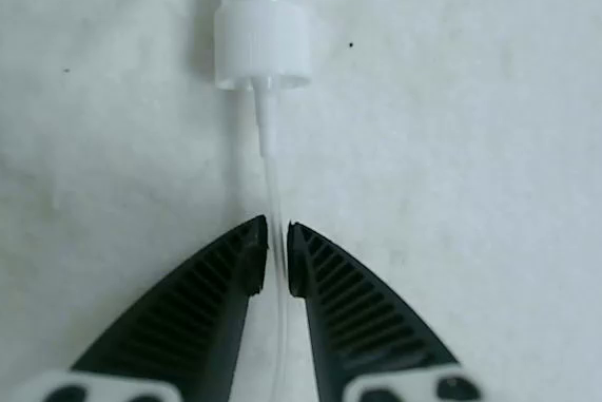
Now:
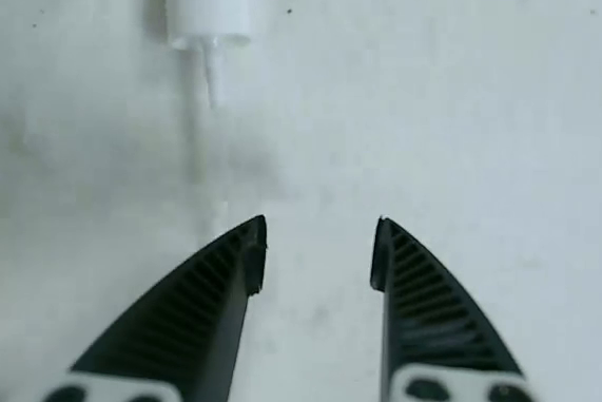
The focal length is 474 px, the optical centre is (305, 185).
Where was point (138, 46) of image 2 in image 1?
[183, 87]
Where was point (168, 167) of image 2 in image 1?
[214, 218]
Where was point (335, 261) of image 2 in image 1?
hidden
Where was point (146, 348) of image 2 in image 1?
on the gripper
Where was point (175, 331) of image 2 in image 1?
on the gripper
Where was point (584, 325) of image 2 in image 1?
out of view
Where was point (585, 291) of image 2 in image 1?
out of view
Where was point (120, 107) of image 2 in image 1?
[163, 153]
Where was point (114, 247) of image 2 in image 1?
hidden
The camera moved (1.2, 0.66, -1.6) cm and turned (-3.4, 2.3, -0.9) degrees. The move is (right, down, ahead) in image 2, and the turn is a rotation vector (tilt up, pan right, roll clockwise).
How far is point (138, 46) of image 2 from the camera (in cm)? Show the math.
Match in image 1: (183, 87)
Lens distortion: small
With the camera's turn undone = (183, 87) rotated by (3.4, -2.3, 0.9) degrees = (162, 54)
Parallax in x = 162 - 138 = 24 px
Pixels from centre = 162 - 305 = -143 px
Depth = (focal length * move right - pixels from centre * move ahead) / parallax = (474 * 1.2 - (-143) * (-1.6)) / 24 = (568.8 - 228.8) / 24 = 340 / 24 = 14.2 cm
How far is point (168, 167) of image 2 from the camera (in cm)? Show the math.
Match in image 1: (214, 218)
Lens distortion: small
With the camera's turn undone = (214, 218) rotated by (3.4, -2.3, 0.9) degrees = (194, 188)
Parallax in x = 194 - 168 = 26 px
Pixels from centre = 194 - 305 = -111 px
Depth = (focal length * move right - pixels from centre * move ahead) / parallax = (474 * 1.2 - (-111) * (-1.6)) / 26 = (568.8 - 177.6) / 26 = 391.2 / 26 = 15.0 cm
